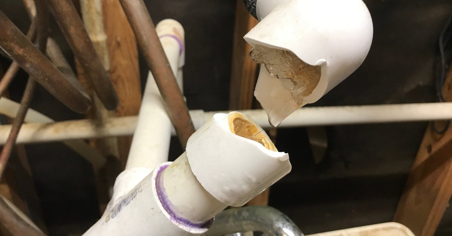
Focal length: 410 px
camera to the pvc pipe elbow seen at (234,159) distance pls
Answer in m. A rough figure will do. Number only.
0.15
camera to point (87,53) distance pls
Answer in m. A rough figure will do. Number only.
0.29
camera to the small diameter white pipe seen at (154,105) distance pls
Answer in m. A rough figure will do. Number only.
0.31
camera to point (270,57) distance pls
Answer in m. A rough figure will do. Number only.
0.19
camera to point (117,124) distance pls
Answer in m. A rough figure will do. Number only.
0.38
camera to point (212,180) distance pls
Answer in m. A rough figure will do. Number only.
0.16
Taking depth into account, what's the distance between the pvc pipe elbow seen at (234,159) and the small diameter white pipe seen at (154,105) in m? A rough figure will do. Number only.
0.17
